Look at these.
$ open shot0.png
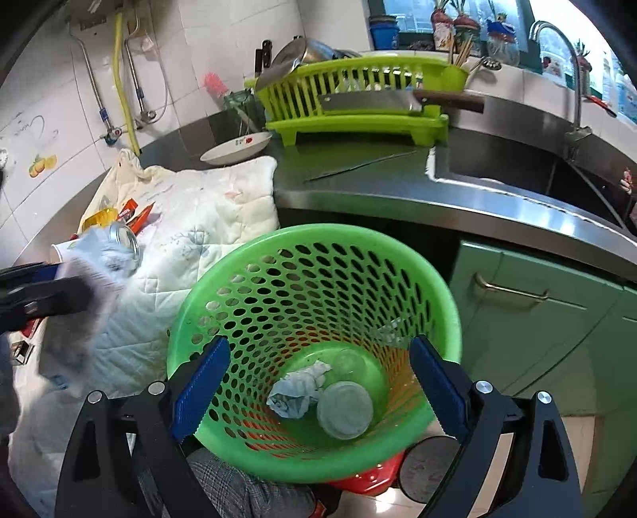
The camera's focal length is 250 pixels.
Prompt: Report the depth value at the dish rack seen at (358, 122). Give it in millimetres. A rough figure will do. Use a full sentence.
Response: The dish rack seen at (358, 122) sits 396 mm from the camera.

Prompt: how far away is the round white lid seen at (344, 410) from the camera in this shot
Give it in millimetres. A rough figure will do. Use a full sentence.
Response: Measured from the camera, the round white lid seen at (344, 410) is 323 mm away.

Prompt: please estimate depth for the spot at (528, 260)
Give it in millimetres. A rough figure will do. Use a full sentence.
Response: The distance from the camera to the spot at (528, 260) is 228 mm.

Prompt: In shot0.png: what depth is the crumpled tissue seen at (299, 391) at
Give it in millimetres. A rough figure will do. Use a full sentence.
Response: From the lens, the crumpled tissue seen at (299, 391) is about 335 mm away.

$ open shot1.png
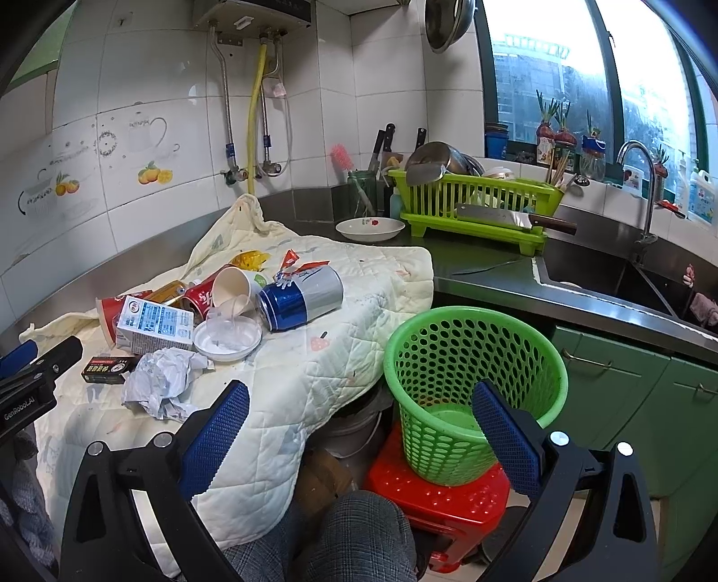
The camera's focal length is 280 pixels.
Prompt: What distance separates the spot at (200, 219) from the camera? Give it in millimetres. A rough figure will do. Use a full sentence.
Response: From the viewpoint of this photo, the spot at (200, 219) is 637 mm away.

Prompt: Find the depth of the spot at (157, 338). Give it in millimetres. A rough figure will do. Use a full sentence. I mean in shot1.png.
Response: In camera coordinates, the spot at (157, 338) has a depth of 271 mm.

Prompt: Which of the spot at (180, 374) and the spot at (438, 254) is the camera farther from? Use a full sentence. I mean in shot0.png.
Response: Between the spot at (438, 254) and the spot at (180, 374), the one that lies farther from the camera is the spot at (438, 254).

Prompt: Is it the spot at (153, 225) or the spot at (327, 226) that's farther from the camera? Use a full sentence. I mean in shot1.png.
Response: Looking at the spot at (153, 225) and the spot at (327, 226), the one further back is the spot at (327, 226).

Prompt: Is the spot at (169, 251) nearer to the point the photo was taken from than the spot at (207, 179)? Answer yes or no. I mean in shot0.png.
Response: Yes.

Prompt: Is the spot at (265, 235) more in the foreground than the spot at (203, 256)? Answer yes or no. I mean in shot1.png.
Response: No.

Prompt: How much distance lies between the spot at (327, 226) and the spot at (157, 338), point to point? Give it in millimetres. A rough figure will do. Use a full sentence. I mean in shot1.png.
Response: distance from the spot at (327, 226) to the spot at (157, 338) is roughly 675 mm

